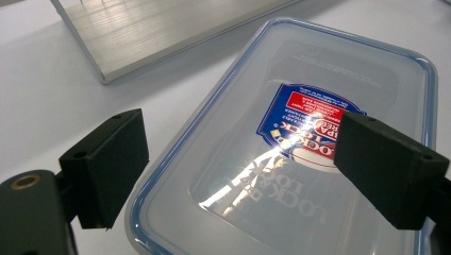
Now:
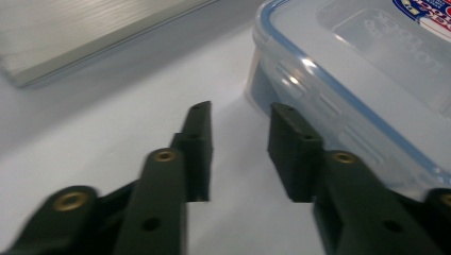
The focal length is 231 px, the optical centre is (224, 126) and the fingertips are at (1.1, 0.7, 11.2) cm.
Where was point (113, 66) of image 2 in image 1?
[166, 70]
